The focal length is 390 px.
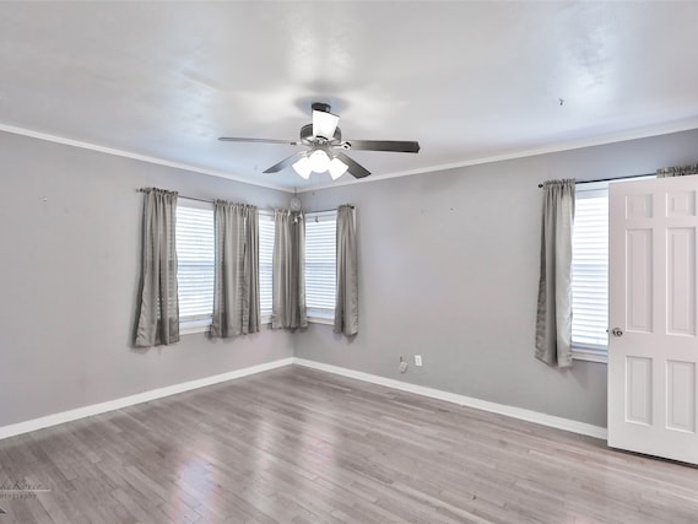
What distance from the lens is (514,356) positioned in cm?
401

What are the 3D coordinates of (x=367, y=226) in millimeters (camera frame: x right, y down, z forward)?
(240, -468, 5154)

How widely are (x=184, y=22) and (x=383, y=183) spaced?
3357 mm

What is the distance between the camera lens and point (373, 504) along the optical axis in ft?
8.12

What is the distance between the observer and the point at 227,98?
2737mm

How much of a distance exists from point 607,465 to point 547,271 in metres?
1.61

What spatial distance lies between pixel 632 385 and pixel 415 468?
6.20 feet

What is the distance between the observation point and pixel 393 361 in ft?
16.1

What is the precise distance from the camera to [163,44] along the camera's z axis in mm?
2070

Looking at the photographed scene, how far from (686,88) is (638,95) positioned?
26cm

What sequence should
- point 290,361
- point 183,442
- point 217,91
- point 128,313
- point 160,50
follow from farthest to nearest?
1. point 290,361
2. point 128,313
3. point 183,442
4. point 217,91
5. point 160,50

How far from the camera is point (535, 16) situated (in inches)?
72.4

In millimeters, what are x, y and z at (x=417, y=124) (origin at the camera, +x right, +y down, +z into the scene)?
(564, -1131, 3237)

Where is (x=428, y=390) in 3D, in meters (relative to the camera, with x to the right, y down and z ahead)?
(0.93, 1.50, 4.59)

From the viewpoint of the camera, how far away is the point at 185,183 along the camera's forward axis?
15.1ft

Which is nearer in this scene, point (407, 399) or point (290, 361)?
point (407, 399)

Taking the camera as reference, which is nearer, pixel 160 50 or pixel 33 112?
pixel 160 50

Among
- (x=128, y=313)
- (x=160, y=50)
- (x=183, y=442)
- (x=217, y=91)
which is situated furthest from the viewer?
(x=128, y=313)

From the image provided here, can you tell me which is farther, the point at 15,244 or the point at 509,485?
the point at 15,244

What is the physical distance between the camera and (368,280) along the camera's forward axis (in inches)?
202

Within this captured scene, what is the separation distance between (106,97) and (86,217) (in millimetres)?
1561

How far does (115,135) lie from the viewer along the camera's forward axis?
139 inches

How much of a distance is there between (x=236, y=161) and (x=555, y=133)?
10.5 ft
